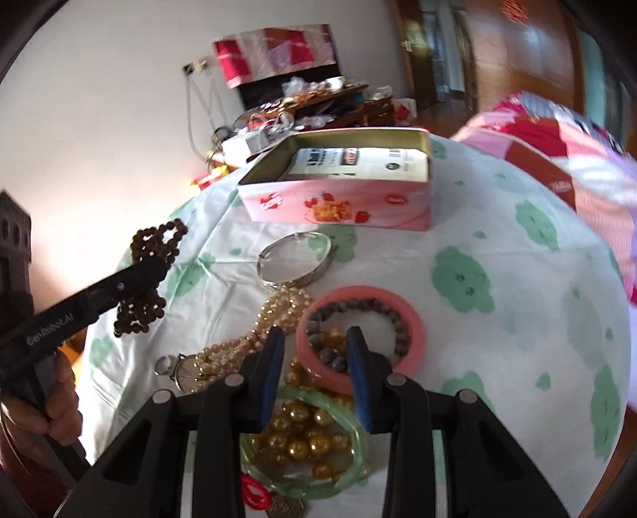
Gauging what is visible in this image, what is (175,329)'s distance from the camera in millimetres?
187

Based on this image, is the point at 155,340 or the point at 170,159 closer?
the point at 155,340

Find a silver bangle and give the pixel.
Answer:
(295, 255)

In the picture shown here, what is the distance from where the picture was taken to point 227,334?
0.17 m

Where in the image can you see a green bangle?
(354,433)

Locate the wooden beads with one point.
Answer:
[159,243]

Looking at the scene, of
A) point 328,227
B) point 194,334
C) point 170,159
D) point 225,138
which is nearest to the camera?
point 194,334

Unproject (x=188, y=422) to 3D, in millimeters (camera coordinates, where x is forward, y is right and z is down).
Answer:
(60, -39, 48)

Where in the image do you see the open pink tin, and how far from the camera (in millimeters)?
(339, 203), 209 millimeters

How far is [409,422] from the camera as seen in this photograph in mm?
57

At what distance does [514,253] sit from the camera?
147 mm

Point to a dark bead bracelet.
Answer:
(358, 307)

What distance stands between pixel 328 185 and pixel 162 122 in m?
1.44

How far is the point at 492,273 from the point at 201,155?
1.58m

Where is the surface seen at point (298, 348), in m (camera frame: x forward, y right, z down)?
(0.132, -0.007, 0.043)

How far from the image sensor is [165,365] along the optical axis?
0.16 m

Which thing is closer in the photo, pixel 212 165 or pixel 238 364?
pixel 238 364

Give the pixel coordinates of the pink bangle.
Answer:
[398, 303]

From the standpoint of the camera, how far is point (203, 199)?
1.099 ft

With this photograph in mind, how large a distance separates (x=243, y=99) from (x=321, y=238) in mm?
1448

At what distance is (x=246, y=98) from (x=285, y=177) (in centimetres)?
131.0

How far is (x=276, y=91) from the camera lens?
4.101ft

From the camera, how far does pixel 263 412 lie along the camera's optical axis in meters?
0.07
